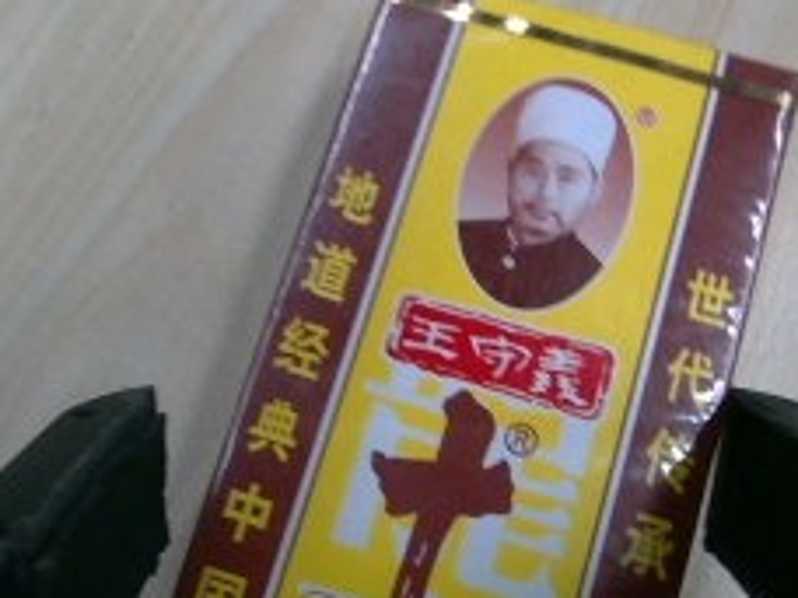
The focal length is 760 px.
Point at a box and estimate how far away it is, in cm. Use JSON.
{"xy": [428, 585], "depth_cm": 9.5}
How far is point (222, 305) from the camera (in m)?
0.13
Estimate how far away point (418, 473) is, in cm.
9.8
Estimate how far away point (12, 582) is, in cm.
6.2
